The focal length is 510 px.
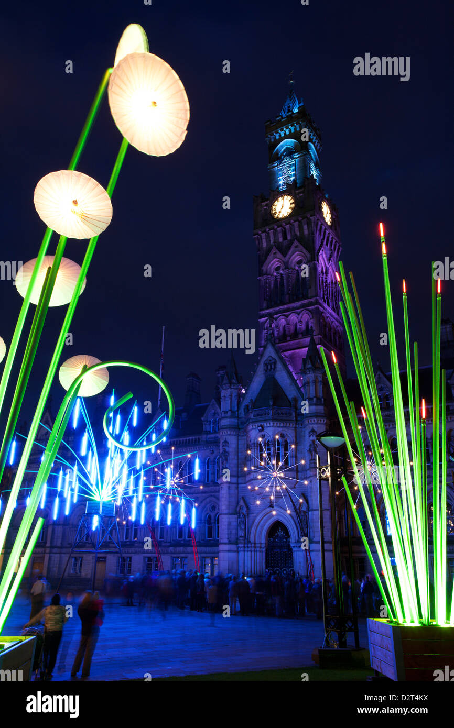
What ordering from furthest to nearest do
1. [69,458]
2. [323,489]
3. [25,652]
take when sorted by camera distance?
1. [69,458]
2. [323,489]
3. [25,652]

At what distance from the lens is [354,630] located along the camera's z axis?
35.5 feet

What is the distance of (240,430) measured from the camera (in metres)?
37.5

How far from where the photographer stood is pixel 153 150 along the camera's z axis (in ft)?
16.6

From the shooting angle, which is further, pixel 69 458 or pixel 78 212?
pixel 69 458

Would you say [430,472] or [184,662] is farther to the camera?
[430,472]

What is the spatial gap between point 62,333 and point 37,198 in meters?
1.47

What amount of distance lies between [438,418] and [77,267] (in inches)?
201

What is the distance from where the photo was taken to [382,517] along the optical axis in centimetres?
3256

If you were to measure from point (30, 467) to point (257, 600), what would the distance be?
37.3 m

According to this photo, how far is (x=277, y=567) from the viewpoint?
3372cm

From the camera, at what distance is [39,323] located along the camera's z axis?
15.6 ft

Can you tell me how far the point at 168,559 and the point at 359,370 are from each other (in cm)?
3783

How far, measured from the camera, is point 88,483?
16891 mm

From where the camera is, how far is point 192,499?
40594 mm

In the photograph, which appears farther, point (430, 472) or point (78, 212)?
point (430, 472)

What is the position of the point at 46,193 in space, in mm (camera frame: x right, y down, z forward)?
(-1846, -1749, 5184)

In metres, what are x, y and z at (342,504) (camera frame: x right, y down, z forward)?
(7.50, 9.18, 32.97)

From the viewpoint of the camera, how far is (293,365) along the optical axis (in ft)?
138

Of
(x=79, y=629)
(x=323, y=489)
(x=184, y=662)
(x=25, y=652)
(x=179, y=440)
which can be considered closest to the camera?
(x=25, y=652)

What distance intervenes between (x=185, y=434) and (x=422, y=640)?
128ft

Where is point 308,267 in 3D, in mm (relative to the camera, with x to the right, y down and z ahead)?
(7245, -8596, 44938)

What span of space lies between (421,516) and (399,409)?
52.5 inches
